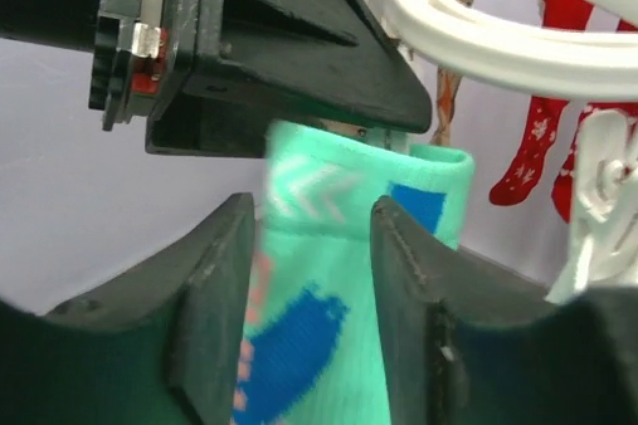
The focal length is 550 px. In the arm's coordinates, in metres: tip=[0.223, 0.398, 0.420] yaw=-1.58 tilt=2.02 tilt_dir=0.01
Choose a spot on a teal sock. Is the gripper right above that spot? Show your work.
Teal sock: pixel (312, 371)
Going straight down, the gripper lands at: (305, 312)
Error right in the image ≈ 0.003 m
Error up in the image ≈ -0.005 m
Image right, in the arm's axes = (cos(yaw), sin(yaw)) = (cos(-1.58), sin(-1.58)) = (-0.009, -1.000)
Image up, in the arm's axes = (-sin(yaw), cos(yaw)) = (1.000, -0.009)
Move = error right * image right + error up * image up = 0.003 * (-0.009, -1.000) + (-0.005) * (1.000, -0.009) = (-0.005, -0.003) m
Target = tip + move = (0.223, 0.398) + (-0.005, -0.003) = (0.218, 0.395) m
Length of the move = sqrt((-0.005)^2 + (-0.003)^2) = 0.006 m
Lined up (within 0.02 m)? 0.006 < 0.02, so yes
